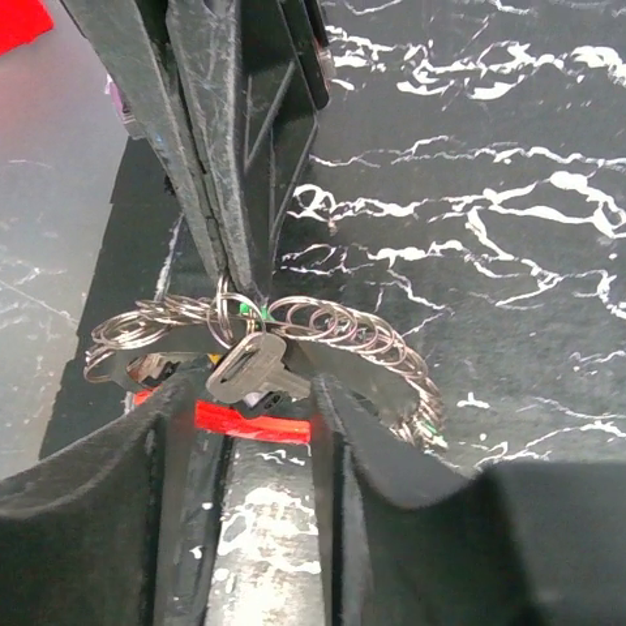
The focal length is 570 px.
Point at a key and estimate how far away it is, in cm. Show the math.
Pixel: (248, 384)
Opposite edges: (218, 400), (283, 362)
Span in pixels = √((283 − 218)² + (400 − 362)²) = 75 px
Real span ≈ 2.4 cm
Depth = focal length × real span / span in pixels = 570 × 2.4 / 75 = 18.2 cm
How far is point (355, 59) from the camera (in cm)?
43.2
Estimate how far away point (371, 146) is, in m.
0.40
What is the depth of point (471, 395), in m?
0.32
